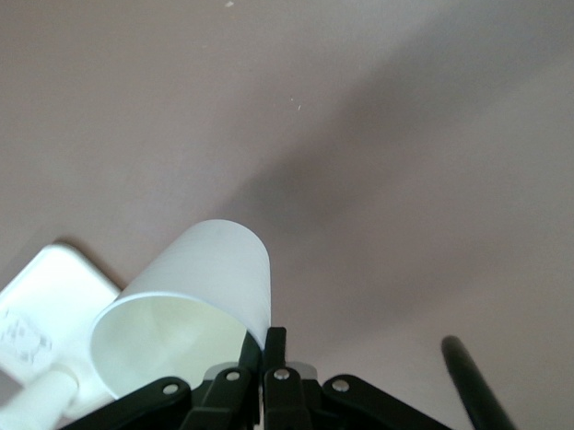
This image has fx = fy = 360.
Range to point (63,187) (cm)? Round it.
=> 40 cm
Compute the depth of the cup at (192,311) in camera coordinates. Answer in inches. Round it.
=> 8 in
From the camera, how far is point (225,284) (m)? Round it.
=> 0.14 m
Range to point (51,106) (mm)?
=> 360 mm
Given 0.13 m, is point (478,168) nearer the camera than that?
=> no
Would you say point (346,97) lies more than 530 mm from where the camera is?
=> no
